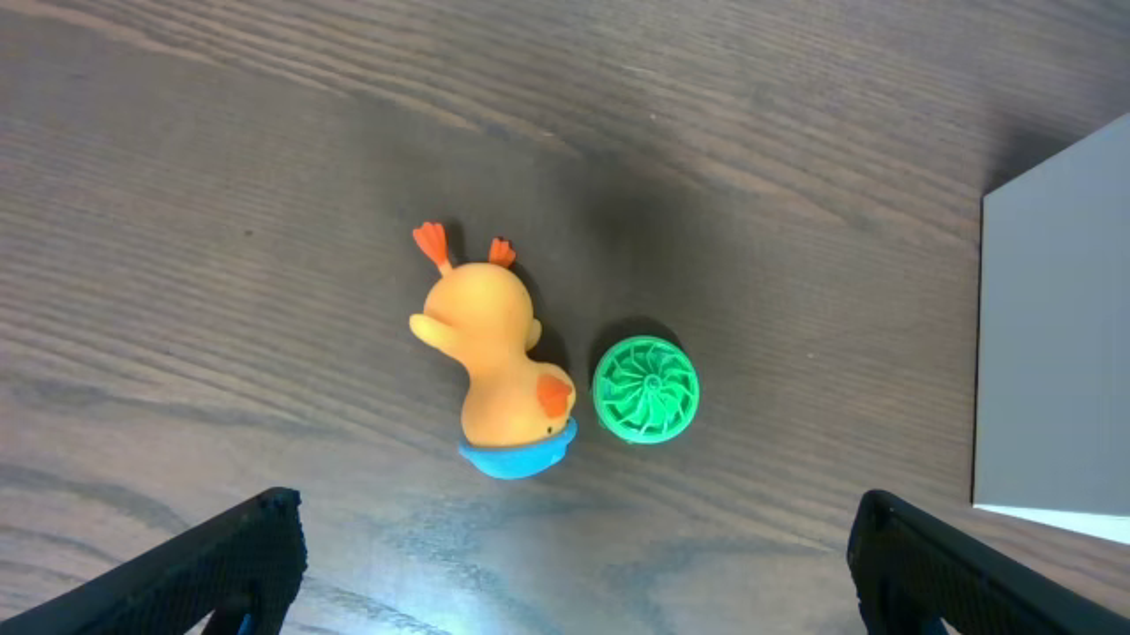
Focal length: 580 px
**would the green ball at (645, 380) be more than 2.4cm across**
yes

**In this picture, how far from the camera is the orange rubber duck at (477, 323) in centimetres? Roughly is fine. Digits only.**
26

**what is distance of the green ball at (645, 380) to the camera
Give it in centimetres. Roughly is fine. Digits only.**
27

